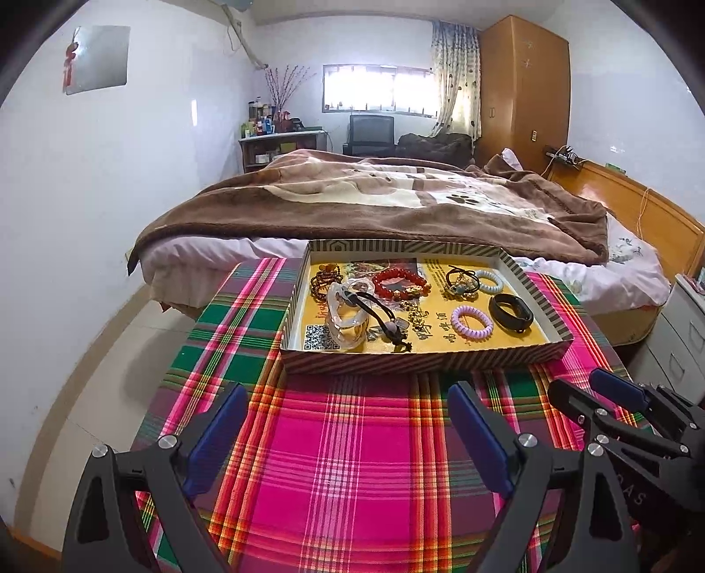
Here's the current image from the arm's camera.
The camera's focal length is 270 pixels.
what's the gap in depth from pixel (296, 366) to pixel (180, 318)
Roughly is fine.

Pixel (180, 318) is farther from the camera than pixel (296, 366) by 84 cm.

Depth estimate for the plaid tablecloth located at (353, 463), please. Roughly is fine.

The scene depth at the plaid tablecloth located at (353, 463) is 18 cm.

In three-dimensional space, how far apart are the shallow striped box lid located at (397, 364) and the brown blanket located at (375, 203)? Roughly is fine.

The vector from the shallow striped box lid located at (397, 364) to the brown blanket located at (375, 203) has a length of 70 cm.

